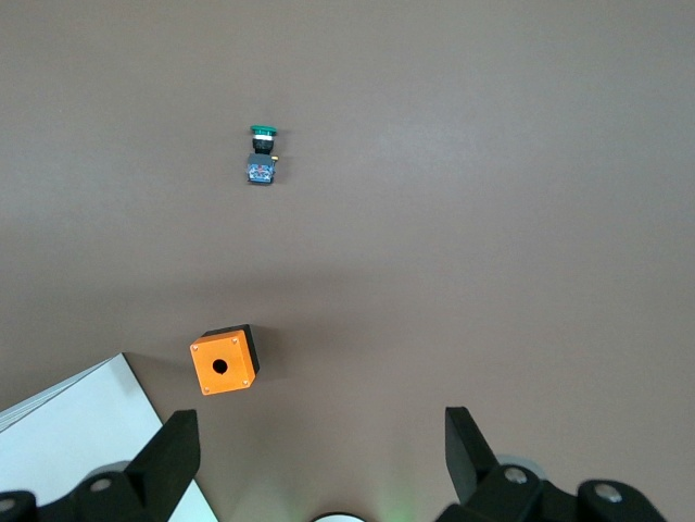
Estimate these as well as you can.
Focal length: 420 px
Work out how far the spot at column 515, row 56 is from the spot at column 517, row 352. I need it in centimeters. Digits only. 43.5
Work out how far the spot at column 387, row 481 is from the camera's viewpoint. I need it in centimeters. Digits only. 69.1
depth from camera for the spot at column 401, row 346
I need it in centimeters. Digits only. 65.4
